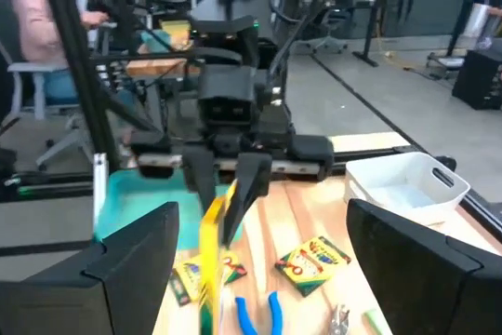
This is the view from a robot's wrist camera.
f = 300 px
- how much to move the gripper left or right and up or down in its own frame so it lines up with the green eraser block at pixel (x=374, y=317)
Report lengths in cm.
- right by 18.1 centimeters, down by 30.3 centimeters
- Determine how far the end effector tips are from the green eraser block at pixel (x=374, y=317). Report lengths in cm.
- 42.2 centimeters
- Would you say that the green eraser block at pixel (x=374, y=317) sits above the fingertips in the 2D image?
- no
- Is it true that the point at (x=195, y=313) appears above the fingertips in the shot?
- no
